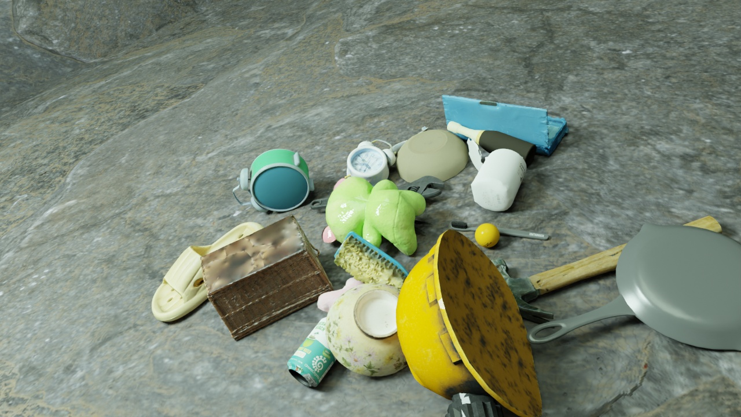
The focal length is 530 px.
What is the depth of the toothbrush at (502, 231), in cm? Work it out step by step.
Edges: (450, 224), (548, 239)
True size parallel to the image plane ≈ 16.8 cm
Apparent size = √((548 - 450)² + (239 - 224)²) = 99 px
Depth = focal length · true size / apparent size = 530 · 16.8 / 99 = 89.9 cm
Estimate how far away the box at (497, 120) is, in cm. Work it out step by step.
Edges: (442, 97), (563, 137)
True size parallel to the image plane ≈ 25.7 cm
Apparent size = √((563 - 442)² + (137 - 97)²) = 127 px
Depth = focal length · true size / apparent size = 530 · 25.7 / 127 = 107.3 cm
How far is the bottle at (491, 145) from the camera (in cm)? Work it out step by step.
Edges: (446, 126), (534, 154)
True size parallel to the image plane ≈ 18.1 cm
Apparent size = √((534 - 446)² + (154 - 126)²) = 92 px
Depth = focal length · true size / apparent size = 530 · 18.1 / 92 = 104.3 cm
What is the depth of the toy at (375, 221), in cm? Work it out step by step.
Edges: (330, 194), (423, 212)
True size parallel to the image plane ≈ 17.0 cm
Apparent size = √((423 - 330)² + (212 - 194)²) = 95 px
Depth = focal length · true size / apparent size = 530 · 17.0 / 95 = 94.8 cm
